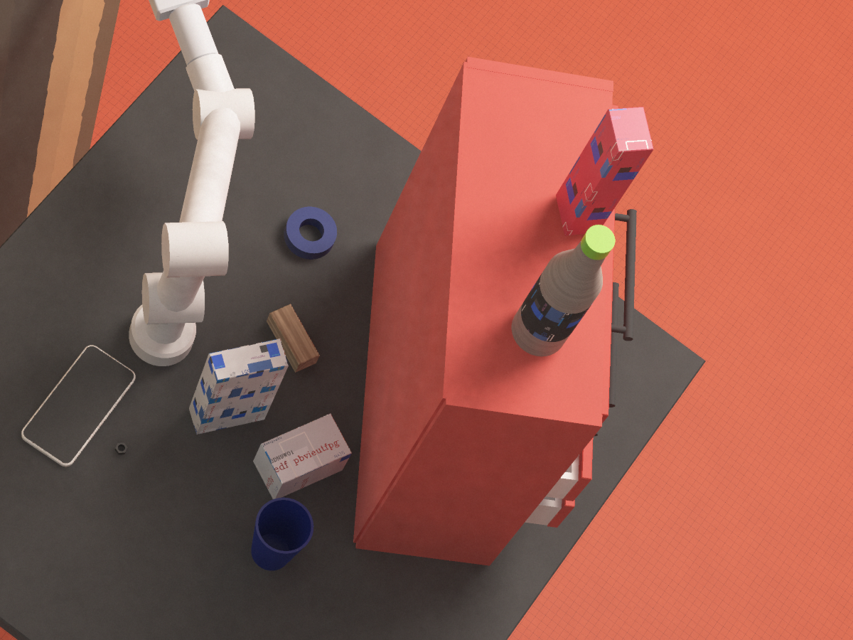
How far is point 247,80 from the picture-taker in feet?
10.407

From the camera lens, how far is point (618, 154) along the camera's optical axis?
8.039 feet

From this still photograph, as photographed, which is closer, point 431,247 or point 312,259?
point 431,247

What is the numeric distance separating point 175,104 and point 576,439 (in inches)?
32.96

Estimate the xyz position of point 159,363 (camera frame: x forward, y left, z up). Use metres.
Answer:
(2.975, 0.327, -0.053)

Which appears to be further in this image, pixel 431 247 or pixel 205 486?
pixel 205 486

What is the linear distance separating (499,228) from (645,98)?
73.04 inches

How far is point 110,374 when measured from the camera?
2962mm

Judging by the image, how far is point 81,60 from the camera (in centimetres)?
341.4

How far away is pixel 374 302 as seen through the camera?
306.0 centimetres

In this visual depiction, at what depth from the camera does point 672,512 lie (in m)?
4.102

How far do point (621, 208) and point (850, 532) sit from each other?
0.694 meters

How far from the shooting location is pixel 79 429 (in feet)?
9.599

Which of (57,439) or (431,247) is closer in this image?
(431,247)

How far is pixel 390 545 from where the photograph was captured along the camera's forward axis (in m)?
2.935

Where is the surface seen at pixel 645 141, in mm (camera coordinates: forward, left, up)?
(2455, -221, 180)

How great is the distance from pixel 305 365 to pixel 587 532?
1.156 m
